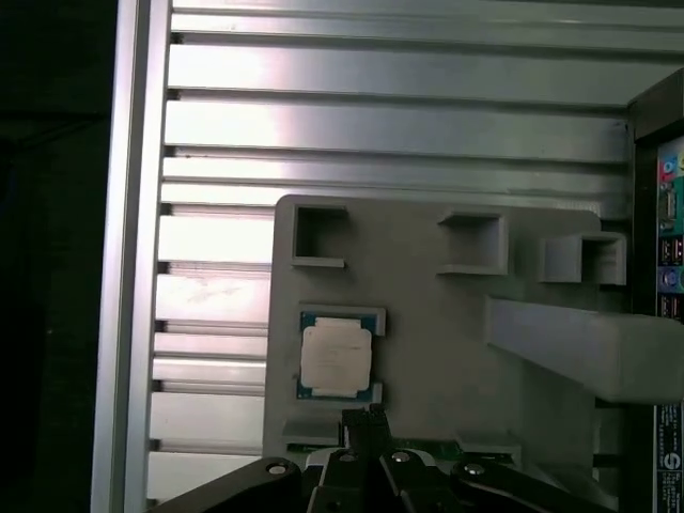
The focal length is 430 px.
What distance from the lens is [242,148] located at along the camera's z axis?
0.291 meters

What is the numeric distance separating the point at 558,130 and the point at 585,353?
19.3cm

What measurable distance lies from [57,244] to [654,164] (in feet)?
4.232

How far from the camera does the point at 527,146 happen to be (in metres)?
0.291

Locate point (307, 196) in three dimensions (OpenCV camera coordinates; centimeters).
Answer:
(-2.2, -4.3, 28.4)

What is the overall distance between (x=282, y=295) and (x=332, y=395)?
0.235 feet

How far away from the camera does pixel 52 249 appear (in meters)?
1.129

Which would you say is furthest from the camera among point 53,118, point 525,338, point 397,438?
point 53,118

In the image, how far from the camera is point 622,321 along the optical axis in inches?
5.57

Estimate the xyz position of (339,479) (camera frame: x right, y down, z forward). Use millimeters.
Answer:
(0, 52, 100)

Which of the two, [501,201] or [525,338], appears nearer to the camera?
[525,338]

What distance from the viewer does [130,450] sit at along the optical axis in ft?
0.929

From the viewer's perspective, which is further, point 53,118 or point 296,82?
point 53,118

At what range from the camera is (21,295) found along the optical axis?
112.7cm

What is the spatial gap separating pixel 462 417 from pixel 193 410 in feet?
0.586

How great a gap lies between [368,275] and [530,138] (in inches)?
5.80

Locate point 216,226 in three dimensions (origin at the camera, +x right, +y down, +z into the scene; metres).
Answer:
(-0.084, -0.024, 0.288)

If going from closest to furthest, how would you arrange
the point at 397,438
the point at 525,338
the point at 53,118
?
the point at 525,338 < the point at 397,438 < the point at 53,118

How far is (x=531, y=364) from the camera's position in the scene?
0.916 feet

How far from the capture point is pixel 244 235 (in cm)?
28.8

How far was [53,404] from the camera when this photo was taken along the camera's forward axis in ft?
3.670

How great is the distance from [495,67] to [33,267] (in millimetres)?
1261

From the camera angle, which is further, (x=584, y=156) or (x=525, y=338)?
(x=584, y=156)
